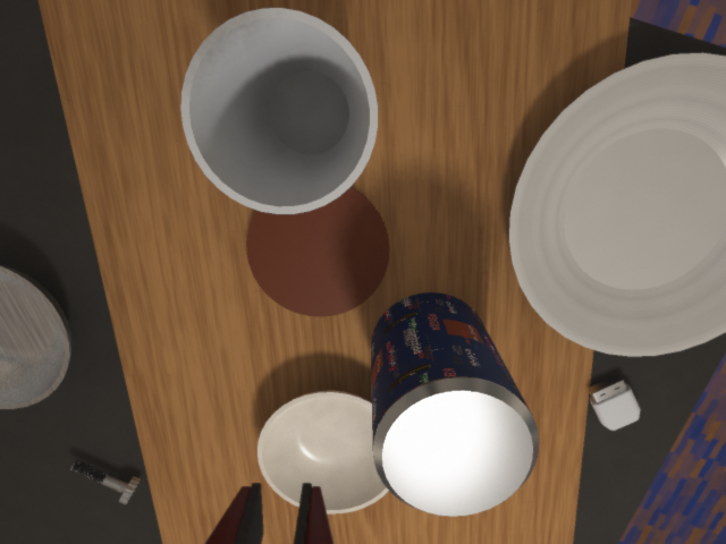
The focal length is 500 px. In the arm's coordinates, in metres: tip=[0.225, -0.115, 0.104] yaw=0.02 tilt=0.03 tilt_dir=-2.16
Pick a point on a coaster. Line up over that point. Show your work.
Coaster: at (320, 255)
Where the gripper would land: (335, 255)
Gap right in the image ≈ -0.009 m
Gap up in the image ≈ -0.001 m
Image right, in the arm's axes = (cos(yaw), sin(yaw)) = (cos(0.02), sin(0.02)) = (1.000, 0.020)
Image up, in the arm's axes = (-sin(yaw), cos(yaw)) = (-0.020, 1.000)
Move = gap right × image right + gap up × image up = -0.009 × (1.000, 0.020) + (-0.001) × (-0.020, 1.000) = (-0.009, -0.001) m
New position = tip + move = (0.225, -0.115) + (-0.009, -0.001) = (0.216, -0.116) m
Distance to move = √((-0.009)² + (-0.001)²) = 0.009 m
Lined up before moving (within 0.02 m)? 0.009 < 0.02, so yes
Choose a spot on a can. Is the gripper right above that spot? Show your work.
Can: at (446, 409)
Where the gripper would land: (335, 255)
Gap right in the image ≈ 0.053 m
Gap up in the image ≈ -0.036 m
Image right, in the arm's axes = (cos(yaw), sin(yaw)) = (cos(0.02), sin(0.02)) = (1.000, 0.020)
Image up, in the arm's axes = (-sin(yaw), cos(yaw)) = (-0.020, 1.000)
Move = gap right × image right + gap up × image up = 0.053 × (1.000, 0.020) + (-0.036) × (-0.020, 1.000) = (0.054, -0.035) m
New position = tip + move = (0.225, -0.115) + (0.054, -0.035) = (0.279, -0.150) m
Distance to move = √(0.054² + (-0.035)²) = 0.064 m
Lined up (within 0.02 m)? 0.064 ≥ 0.02, so no
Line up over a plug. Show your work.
Plug: at (614, 402)
Where the gripper would land: (335, 255)
Gap right in the image ≈ 0.181 m
Gap up in the image ≈ -0.095 m
Image right, in the arm's axes = (cos(yaw), sin(yaw)) = (cos(0.02), sin(0.02)) = (1.000, 0.020)
Image up, in the arm's axes = (-sin(yaw), cos(yaw)) = (-0.020, 1.000)
Move = gap right × image right + gap up × image up = 0.181 × (1.000, 0.020) + (-0.095) × (-0.020, 1.000) = (0.183, -0.091) m
New position = tip + move = (0.225, -0.115) + (0.183, -0.091) = (0.408, -0.206) m
Distance to move = √(0.183² + (-0.091)²) = 0.204 m
Lined up before moving (within 0.02 m)? 0.204 ≥ 0.02, so no
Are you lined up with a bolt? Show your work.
Bolt: at (108, 479)
Where the gripper would land: (335, 255)
Gap right in the image ≈ -0.157 m
Gap up in the image ≈ -0.163 m
Image right, in the arm's axes = (cos(yaw), sin(yaw)) = (cos(0.02), sin(0.02)) = (1.000, 0.020)
Image up, in the arm's axes = (-sin(yaw), cos(yaw)) = (-0.020, 1.000)
Move = gap right × image right + gap up × image up = -0.157 × (1.000, 0.020) + (-0.163) × (-0.020, 1.000) = (-0.154, -0.166) m
New position = tip + move = (0.225, -0.115) + (-0.154, -0.166) = (0.071, -0.281) m
Distance to move = √((-0.154)² + (-0.166)²) = 0.226 m
Lined up (within 0.02 m)? 0.226 ≥ 0.02, so no
